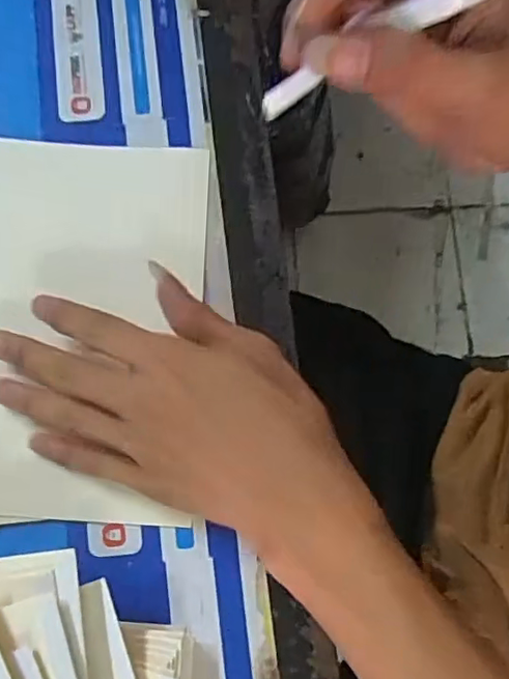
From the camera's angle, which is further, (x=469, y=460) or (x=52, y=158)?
(x=469, y=460)

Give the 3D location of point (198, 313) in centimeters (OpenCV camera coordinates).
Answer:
(-2.7, -1.1, 28.5)

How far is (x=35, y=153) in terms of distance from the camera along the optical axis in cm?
34.8

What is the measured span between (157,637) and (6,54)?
34.8 centimetres

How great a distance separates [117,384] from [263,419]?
68 millimetres

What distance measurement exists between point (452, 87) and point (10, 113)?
238 mm

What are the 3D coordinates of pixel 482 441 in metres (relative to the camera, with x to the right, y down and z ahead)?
(0.165, 0.079, 0.468)

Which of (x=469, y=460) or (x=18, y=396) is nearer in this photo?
(x=18, y=396)

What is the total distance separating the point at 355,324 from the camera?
57.4 cm

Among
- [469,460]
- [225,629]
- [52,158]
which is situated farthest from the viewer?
[469,460]

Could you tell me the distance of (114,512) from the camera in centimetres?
28.5

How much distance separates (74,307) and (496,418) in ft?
1.10

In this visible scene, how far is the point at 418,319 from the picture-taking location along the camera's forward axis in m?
1.20

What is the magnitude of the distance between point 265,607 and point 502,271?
3.463ft

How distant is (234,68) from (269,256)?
0.12m

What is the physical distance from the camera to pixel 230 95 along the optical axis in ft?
1.25

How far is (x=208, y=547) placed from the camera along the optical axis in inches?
11.26

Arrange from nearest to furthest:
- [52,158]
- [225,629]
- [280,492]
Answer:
[280,492] → [225,629] → [52,158]

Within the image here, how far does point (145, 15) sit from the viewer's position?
392mm

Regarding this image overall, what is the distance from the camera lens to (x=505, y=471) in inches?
17.59

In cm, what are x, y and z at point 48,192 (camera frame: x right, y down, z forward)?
(-11.7, -8.1, 34.2)

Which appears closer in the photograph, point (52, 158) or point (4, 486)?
point (4, 486)

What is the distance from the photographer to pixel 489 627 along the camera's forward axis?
1.384ft
